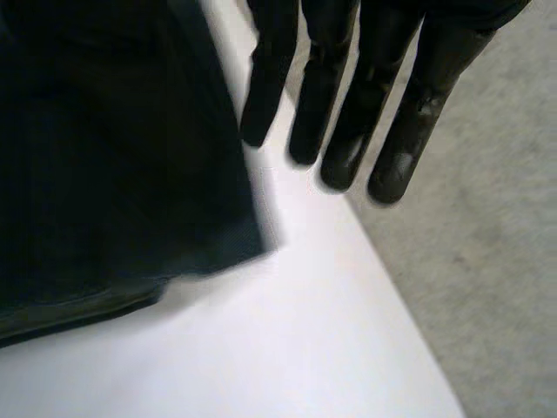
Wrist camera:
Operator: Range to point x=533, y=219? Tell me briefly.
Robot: Along the camera's viewing axis, point x=533, y=219 is 18.6 inches out.
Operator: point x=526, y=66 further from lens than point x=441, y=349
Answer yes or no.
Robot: no
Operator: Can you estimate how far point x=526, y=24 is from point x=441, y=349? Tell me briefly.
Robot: Point x=441, y=349 and point x=526, y=24 are 19.1 inches apart.
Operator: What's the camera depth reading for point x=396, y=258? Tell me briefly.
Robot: Seen from the camera, point x=396, y=258 lies at a depth of 22.0 inches.
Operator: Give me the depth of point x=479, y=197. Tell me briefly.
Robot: Measured from the camera, point x=479, y=197 is 19.6 inches away.
